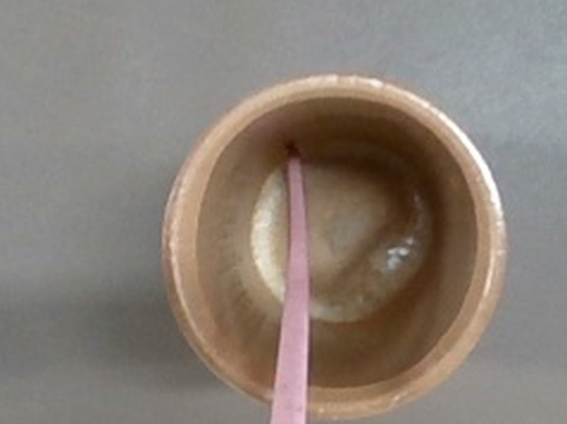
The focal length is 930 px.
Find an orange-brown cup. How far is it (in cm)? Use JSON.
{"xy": [406, 213], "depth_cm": 29.2}
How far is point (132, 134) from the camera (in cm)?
34.0
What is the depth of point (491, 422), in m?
0.344
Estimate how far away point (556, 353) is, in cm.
34.2
